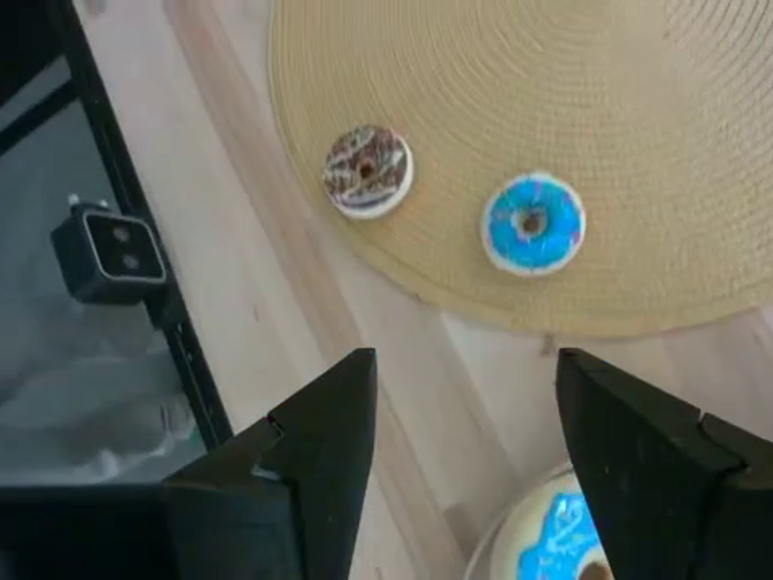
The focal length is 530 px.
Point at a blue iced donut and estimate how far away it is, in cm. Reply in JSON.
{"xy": [535, 224], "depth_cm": 25.9}
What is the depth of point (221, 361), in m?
0.308
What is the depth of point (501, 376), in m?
0.263
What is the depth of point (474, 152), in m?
0.273
